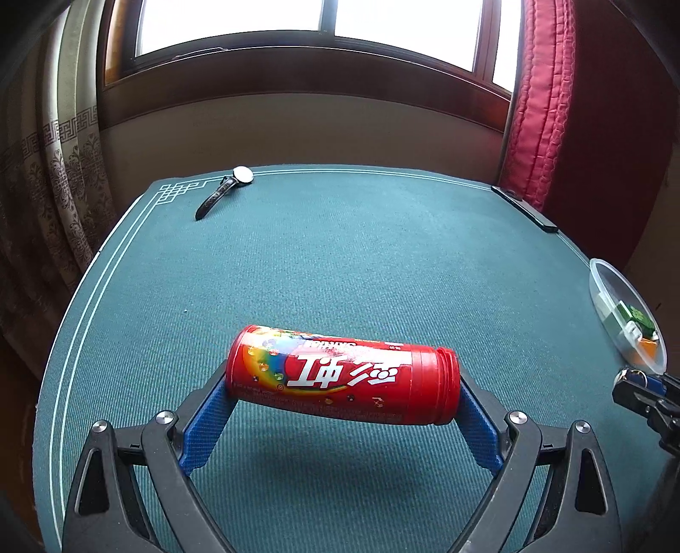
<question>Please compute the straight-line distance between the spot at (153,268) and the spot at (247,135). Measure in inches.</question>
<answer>~16.3 inches</answer>
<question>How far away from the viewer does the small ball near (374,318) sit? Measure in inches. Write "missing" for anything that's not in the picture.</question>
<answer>missing</answer>
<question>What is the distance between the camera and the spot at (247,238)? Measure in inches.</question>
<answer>~9.3 inches</answer>
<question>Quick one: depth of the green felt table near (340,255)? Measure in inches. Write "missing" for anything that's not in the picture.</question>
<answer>~9.0 inches</answer>
